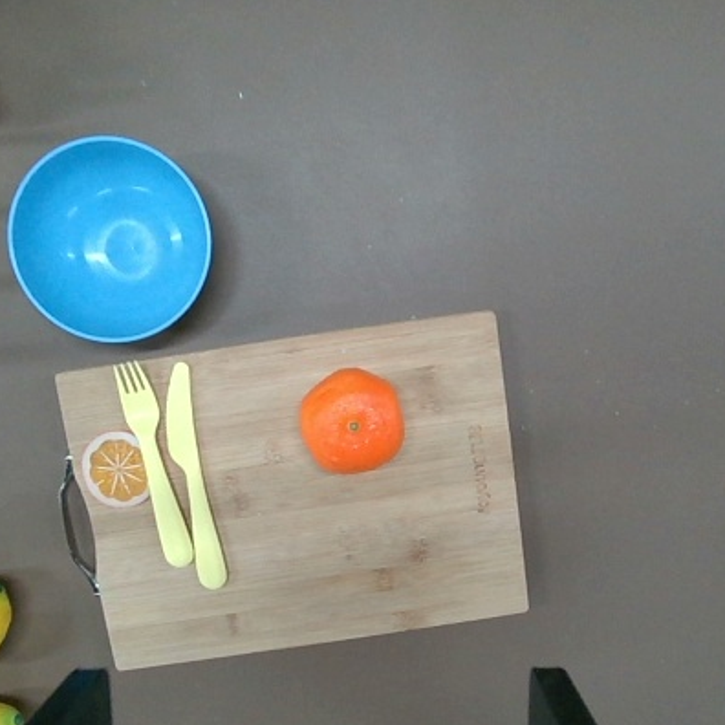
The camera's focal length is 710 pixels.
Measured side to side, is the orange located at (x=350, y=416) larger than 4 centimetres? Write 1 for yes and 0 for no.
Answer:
1
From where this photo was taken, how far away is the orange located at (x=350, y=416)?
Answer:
The camera is 47.3 centimetres from the orange located at (x=350, y=416).
